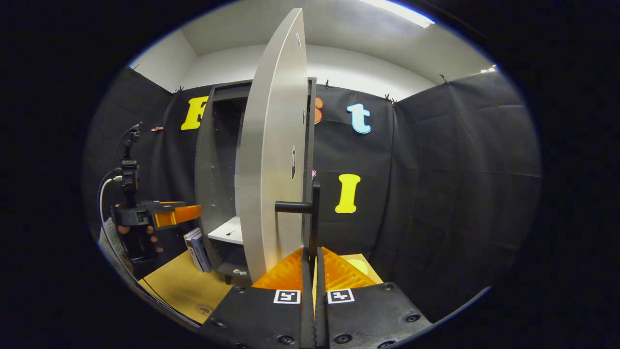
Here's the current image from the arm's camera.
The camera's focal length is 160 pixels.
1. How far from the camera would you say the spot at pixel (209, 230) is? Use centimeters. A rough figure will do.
approximately 47 cm
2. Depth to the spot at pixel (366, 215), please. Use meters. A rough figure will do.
approximately 1.10 m
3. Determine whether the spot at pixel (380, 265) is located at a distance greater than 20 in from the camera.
yes
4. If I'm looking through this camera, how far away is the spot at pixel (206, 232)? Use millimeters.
approximately 449 mm
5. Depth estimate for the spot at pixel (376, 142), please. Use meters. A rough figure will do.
approximately 1.08 m
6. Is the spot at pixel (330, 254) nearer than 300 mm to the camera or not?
yes
